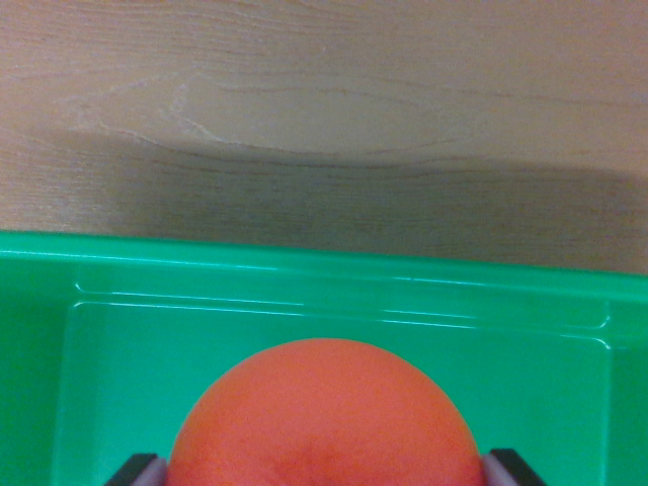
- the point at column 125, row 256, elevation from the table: 5 inches
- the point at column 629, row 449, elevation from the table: 1 inch
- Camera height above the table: 16 inches
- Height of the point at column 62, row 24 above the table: 0 inches
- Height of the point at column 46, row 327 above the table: 1 inch
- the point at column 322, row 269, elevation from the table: 5 inches
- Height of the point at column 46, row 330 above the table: 1 inch
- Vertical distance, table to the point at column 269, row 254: 5 inches
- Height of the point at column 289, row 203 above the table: 0 inches
